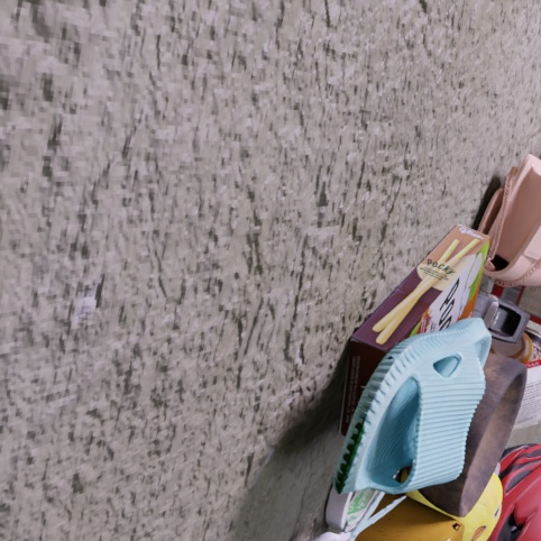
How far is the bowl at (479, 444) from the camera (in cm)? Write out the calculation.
Opposite edges: (519, 361), (441, 508)
True span across the view ≈ 16.2 cm
Apparent span = √((519 - 441)² + (508 - 361)²) = 166 px
Focal length ≈ 1030 px
Distance = focal length · true span / apparent span = 1030 · 16.2 / 166 = 100.5 cm
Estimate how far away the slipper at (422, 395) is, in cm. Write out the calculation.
Opposite edges: (456, 321), (407, 492)
True span across the view ≈ 13.8 cm
Apparent span = √((456 - 407)² + (492 - 321)²) = 178 px
Distance = focal length · true span / apparent span = 1030 · 13.8 / 178 = 79.9 cm
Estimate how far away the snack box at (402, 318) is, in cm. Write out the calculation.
Opposite edges: (343, 389), (489, 243)
True span across the view ≈ 16.9 cm
Apparent span = √((489 - 343)² + (389 - 243)²) = 206 px
Distance = focal length · true span / apparent span = 1030 · 16.9 / 206 = 84.5 cm
